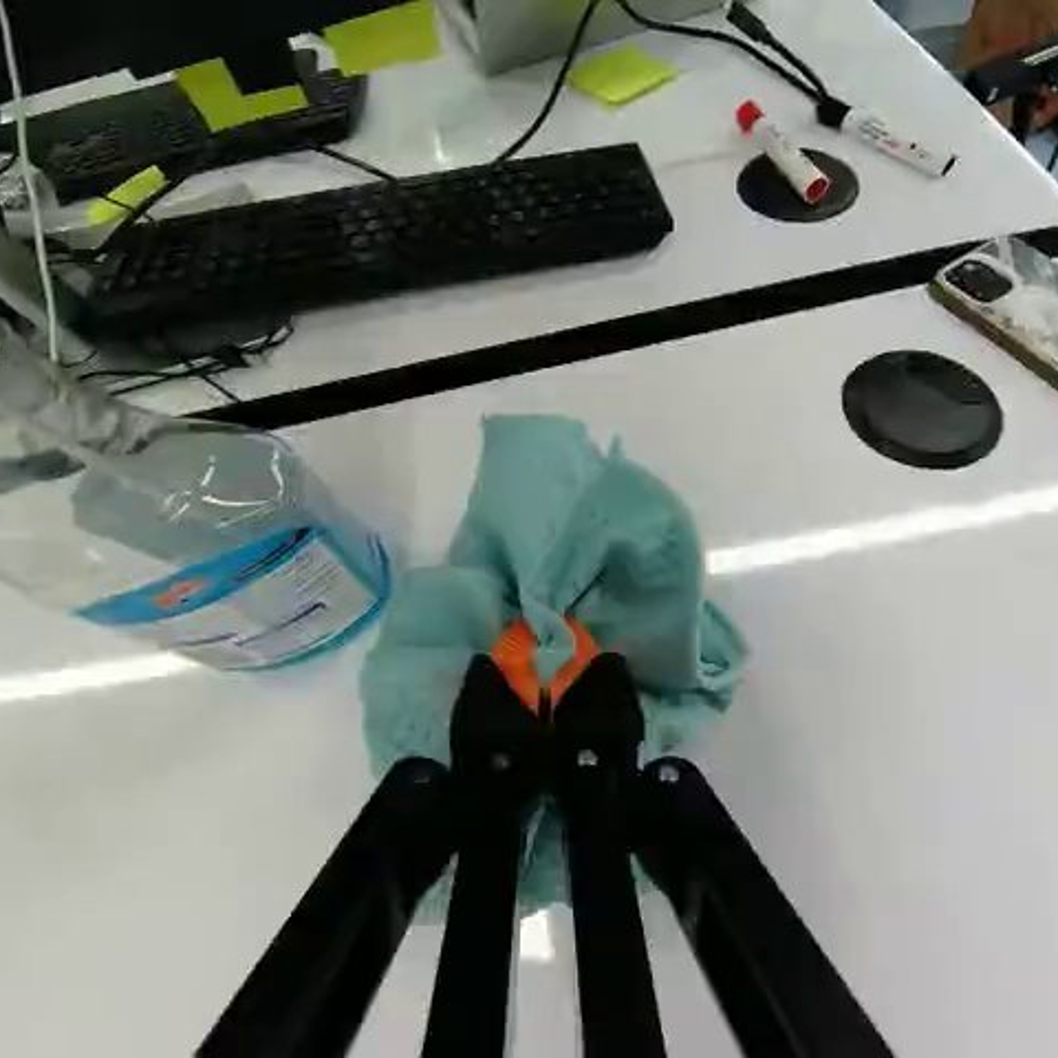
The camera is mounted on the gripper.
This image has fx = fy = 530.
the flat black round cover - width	9.3 centimeters
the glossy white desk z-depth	24.2 centimeters
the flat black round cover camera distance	32.0 centimeters
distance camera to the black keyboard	38.7 centimeters
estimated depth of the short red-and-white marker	40.3 centimeters
